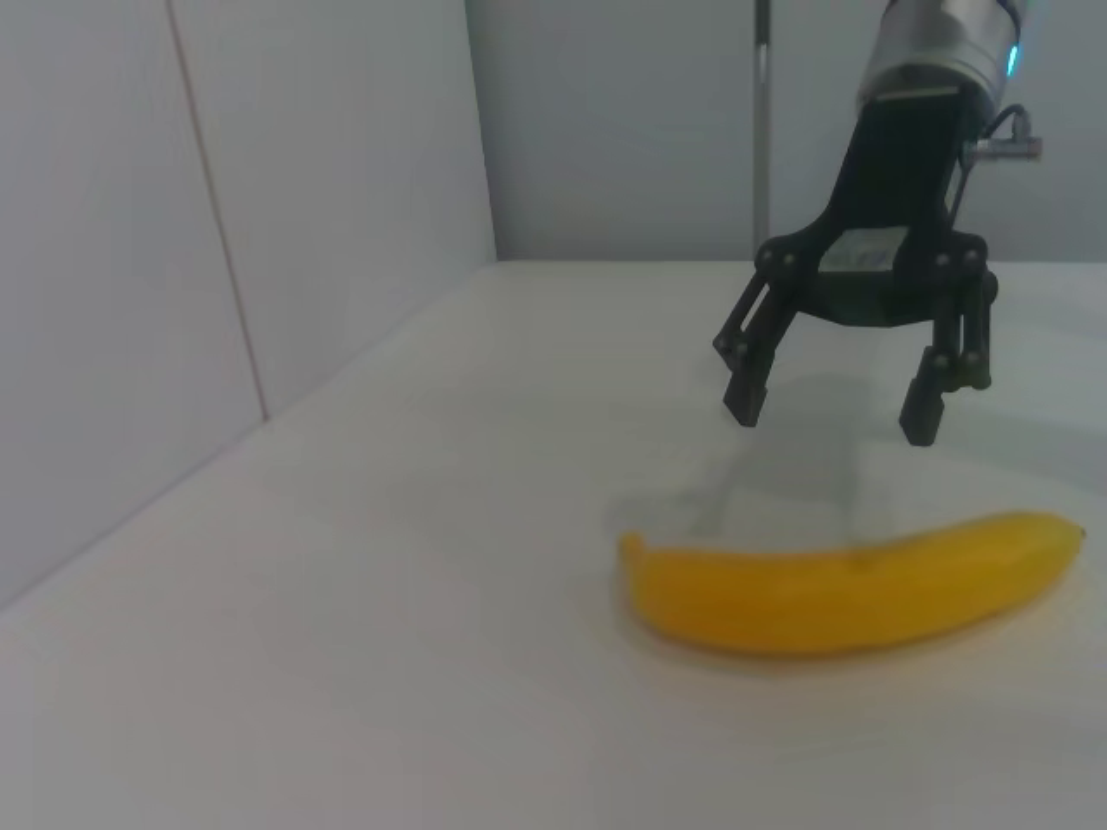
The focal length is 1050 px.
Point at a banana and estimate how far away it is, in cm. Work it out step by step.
Position in the image: (848, 590)
Endpoints: (630, 601), (1060, 576)
Apparent size = √((1060 − 630)² + (601 − 576)²) = 431 px
True size ≈ 16.9 cm
Depth = focal length × true size / apparent size = 1050 × 16.9 / 431 = 41.2 cm
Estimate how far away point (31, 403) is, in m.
0.488
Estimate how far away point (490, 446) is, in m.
0.597
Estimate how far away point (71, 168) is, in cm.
49.8
